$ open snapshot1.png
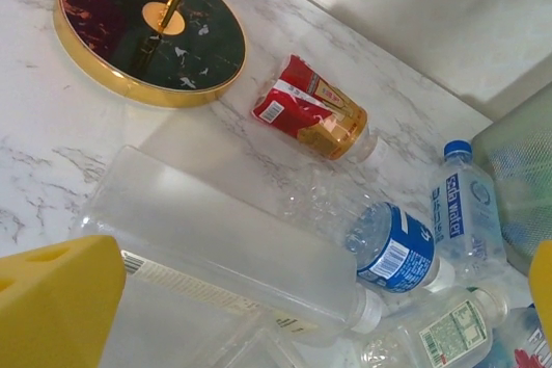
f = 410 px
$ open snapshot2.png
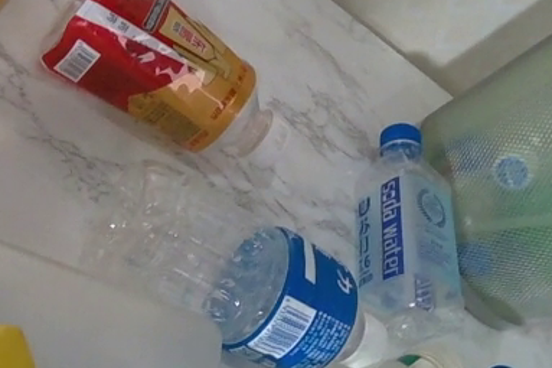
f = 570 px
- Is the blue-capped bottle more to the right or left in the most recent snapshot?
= right
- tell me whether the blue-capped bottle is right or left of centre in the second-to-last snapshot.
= right
